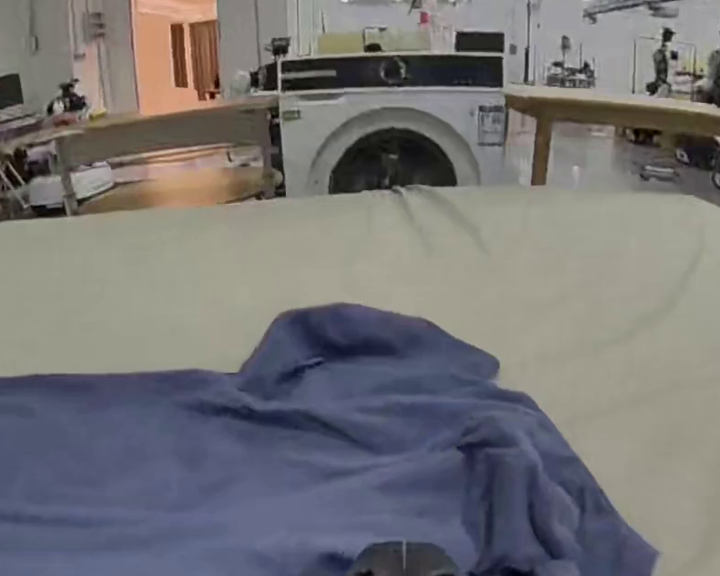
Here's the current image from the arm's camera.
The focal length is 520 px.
1. depth from camera for the spot at [563, 107]
Round it.
About 1.22 metres
2. The spot at [126, 307] to the spot at [217, 14], how far? Round it.
About 6.13 metres
3. Checking: how far is the spot at [246, 512] from my camera right now? Round it.
About 0.26 metres
4. Can you tell how far the spot at [616, 3] is from the camera? Round it.
About 6.54 metres
5. Out of the spot at [126, 307] and the spot at [450, 328], which one is the farther away?
The spot at [126, 307]
6. What is the distance between the camera and the spot at [217, 14]? Round it.
About 5.50 metres
